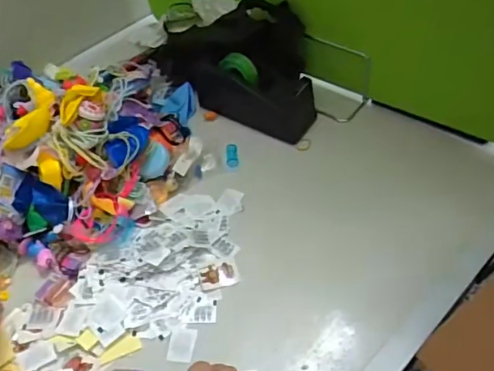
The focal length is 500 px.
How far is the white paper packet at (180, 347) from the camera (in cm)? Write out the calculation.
Opposite edges: (185, 327), (178, 362)
True size ≈ 3.3 cm
Apparent size = sqrt((185 - 178)^2 + (362 - 327)^2) = 36 px
Depth = focal length * true size / apparent size = 500 * 3.3 / 36 = 45.8 cm
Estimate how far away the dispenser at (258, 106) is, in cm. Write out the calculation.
Opposite edges: (197, 94), (317, 114)
True size ≈ 15.2 cm
Apparent size = sqrt((317 - 197)^2 + (114 - 94)^2) = 122 px
Depth = focal length * true size / apparent size = 500 * 15.2 / 122 = 62.3 cm
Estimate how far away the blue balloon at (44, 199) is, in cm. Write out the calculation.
Opposite edges: (17, 188), (67, 219)
True size ≈ 6.2 cm
Apparent size = sqrt((67 - 17)^2 + (219 - 188)^2) = 59 px
Depth = focal length * true size / apparent size = 500 * 6.2 / 59 = 52.5 cm
